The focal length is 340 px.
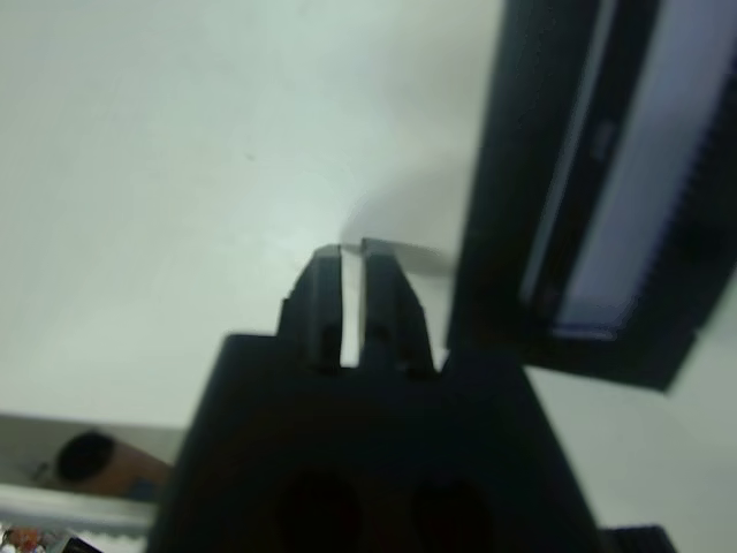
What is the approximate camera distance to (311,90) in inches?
4.12

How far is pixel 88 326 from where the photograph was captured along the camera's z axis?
21.1cm

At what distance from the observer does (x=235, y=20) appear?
0.10 m

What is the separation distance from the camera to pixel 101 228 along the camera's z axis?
0.548ft

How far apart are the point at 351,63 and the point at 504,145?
0.162 feet

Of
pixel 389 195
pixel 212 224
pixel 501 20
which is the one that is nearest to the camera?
pixel 501 20

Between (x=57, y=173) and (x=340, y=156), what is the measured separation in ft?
0.48

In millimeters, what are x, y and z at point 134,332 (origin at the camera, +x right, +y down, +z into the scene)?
(-125, 31, 196)

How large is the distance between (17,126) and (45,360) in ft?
0.60

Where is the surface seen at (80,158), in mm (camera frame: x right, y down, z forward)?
(-122, -54, 151)

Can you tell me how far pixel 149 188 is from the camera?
145mm

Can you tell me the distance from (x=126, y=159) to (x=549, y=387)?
0.621 ft

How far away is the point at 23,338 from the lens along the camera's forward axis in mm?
252

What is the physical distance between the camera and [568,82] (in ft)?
0.27

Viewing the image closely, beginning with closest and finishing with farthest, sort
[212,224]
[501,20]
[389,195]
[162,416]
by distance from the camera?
[501,20] → [389,195] → [212,224] → [162,416]

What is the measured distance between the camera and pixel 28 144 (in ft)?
0.53

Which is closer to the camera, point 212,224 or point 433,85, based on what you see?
point 433,85

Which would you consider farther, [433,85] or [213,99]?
[213,99]

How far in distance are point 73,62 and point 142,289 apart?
0.10 metres

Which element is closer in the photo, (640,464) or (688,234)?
(688,234)

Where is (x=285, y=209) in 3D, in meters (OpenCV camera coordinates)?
(-0.025, -0.026, 0.126)

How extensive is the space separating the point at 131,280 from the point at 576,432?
0.21 m

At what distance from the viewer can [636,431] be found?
117mm
